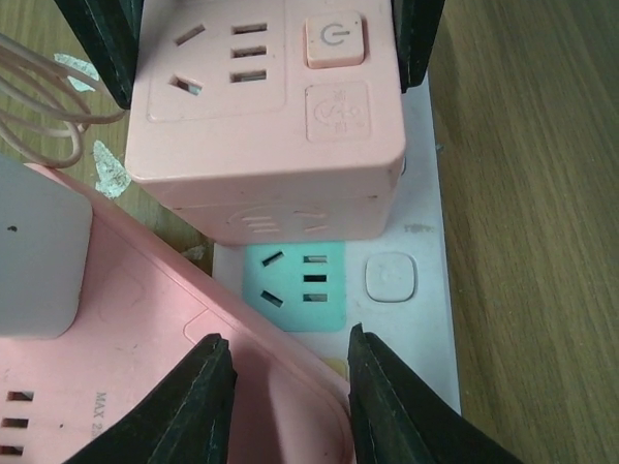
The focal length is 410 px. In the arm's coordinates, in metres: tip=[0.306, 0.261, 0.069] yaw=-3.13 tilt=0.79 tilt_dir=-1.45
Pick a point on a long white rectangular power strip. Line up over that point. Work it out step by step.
Long white rectangular power strip: at (428, 330)
Spot straight below the gripper: (292, 356)
Offset right in the picture ≈ 0.038 m
Offset up in the picture ≈ 0.007 m
Picture right, in the arm's axes = (cos(yaw), sin(yaw)) = (cos(-3.13), sin(-3.13)) = (-1.000, -0.012)
Picture up, in the arm's axes = (-sin(yaw), cos(yaw)) = (0.012, -1.000)
Move = offset right * picture right + offset up * picture up = 0.038 * (-1.000, -0.012) + 0.007 * (0.012, -1.000) = (-0.038, -0.007) m
Target = tip + move = (0.306, 0.261) + (-0.038, -0.007) = (0.268, 0.254) m
Length of the move = sqrt((-0.038)^2 + (-0.007)^2) = 0.039 m
Already lined up (within 0.02 m)? 0.039 >= 0.02, so no
